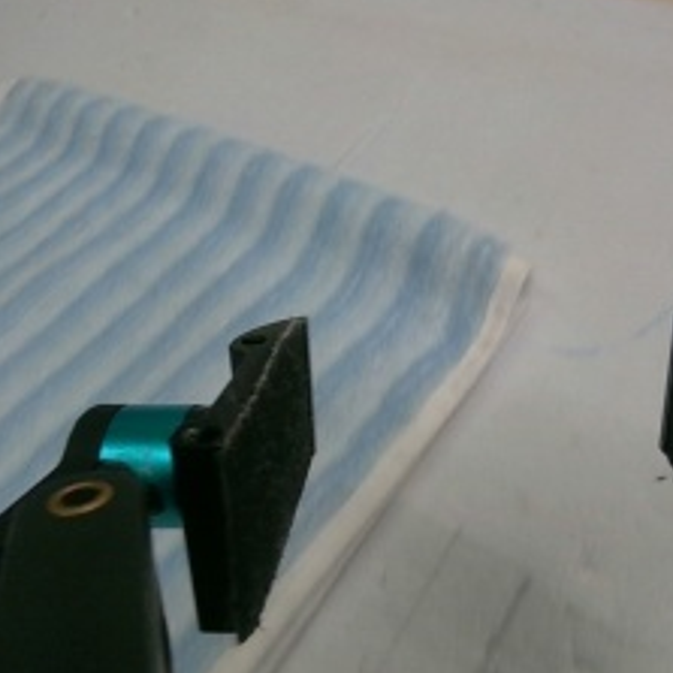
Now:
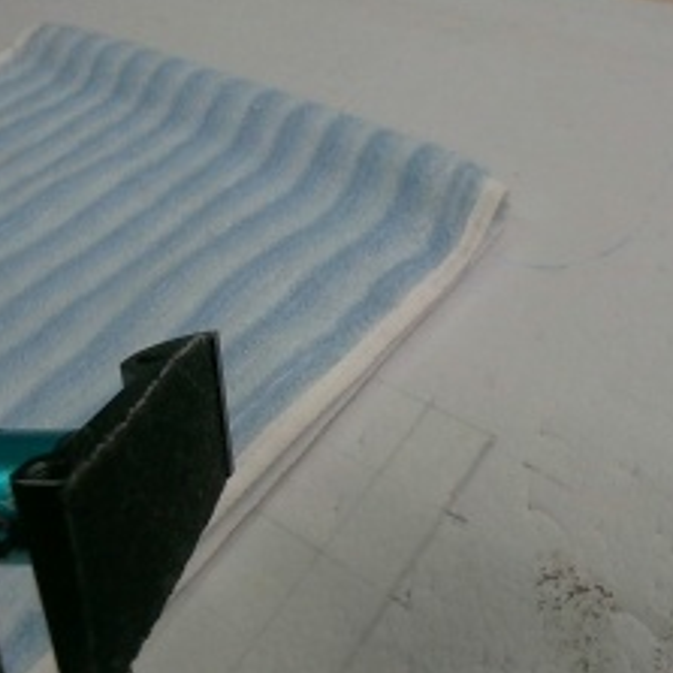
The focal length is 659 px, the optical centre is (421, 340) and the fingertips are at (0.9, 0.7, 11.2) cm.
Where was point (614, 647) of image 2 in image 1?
out of view
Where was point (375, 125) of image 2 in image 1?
[379, 192]
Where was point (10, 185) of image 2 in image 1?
out of view
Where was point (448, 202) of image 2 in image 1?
[464, 285]
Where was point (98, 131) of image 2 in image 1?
[82, 206]
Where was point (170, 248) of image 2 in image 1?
[164, 352]
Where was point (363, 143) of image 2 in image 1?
[367, 215]
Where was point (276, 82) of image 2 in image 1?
[268, 139]
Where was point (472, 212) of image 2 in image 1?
[492, 298]
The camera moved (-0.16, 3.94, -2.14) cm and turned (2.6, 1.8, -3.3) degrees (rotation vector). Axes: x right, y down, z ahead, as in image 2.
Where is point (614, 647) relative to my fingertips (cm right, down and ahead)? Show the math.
Match in image 1: out of view, so can't triangulate
Estimated depth ≈ 13.6 cm
Right of the camera = (x - centre x) * depth / focal length = (614 - 421) * 13.6 / 659 = 4.0 cm
Down from the camera = (y - centre y) * depth / focal length = (647 - 340) * 13.6 / 659 = 6.3 cm
From the fingertips = (right, down, depth) - fingertips = (4.0, 6.3, 13.6) - (0.9, 0.7, 11.2) = (3.1, 5.6, 2.4) cm
Is that point where the fingertips would close? no
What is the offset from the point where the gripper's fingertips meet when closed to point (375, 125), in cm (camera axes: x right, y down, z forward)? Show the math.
Match in image 1: (379, 192)
Lens distortion: small
Without the rotation = (379, 192) rotated by (-2.6, -1.8, 3.3) degrees = (366, 220)
Disparity in y = 220 - 125 = 95 px
Pixels from centre = 220 - 340 = -120 px
Depth = (focal length * move down - pixels from centre * move ahead) / disparity = (659 * 3.94 - (-120) * (-2.14)) / 95 = (2596.46 - 256.8) / 95 = 2339.66 / 95 = 24.6 cm
Right of the camera = (x - centre x) * depth / focal length = (375 - 421) * 24.6 / 659 = -1.7 cm
Down from the camera = (y - centre y) * depth / focal length = (125 - 340) * 24.6 / 659 = -8.0 cm
From the fingertips = (right, down, depth) - fingertips = (-1.7, -8.0, 24.6) - (0.9, 0.7, 11.2) = (-2.6, -8.7, 13.4) cm
Is that point where the fingertips would close? no
